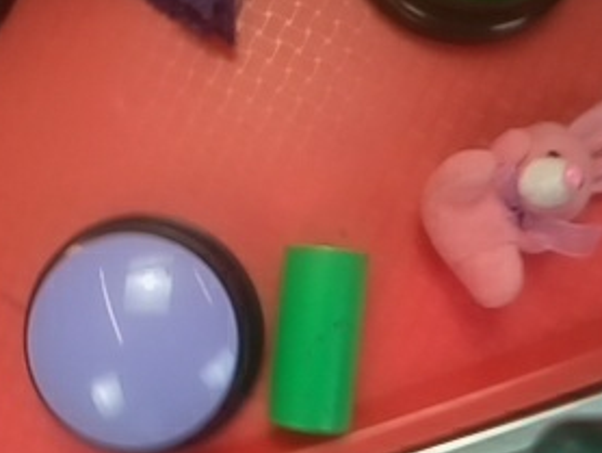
camera to the point at (x=273, y=274) distance pls
Answer: 10.5 inches.
Which is the far one, the point at (x=126, y=421) or the point at (x=302, y=113)?
Answer: The point at (x=302, y=113).
The point at (x=167, y=141) from the point at (x=390, y=415), distance?
Answer: 5.1 inches.
I want to know how far the point at (x=167, y=141) is from the camera.
Answer: 10.7 inches.
How far is the point at (x=419, y=369) from me, looking through this camera?
Answer: 10.4 inches.
Would the point at (x=390, y=415) be more than 6 inches from the camera in this shot?
Answer: Yes.
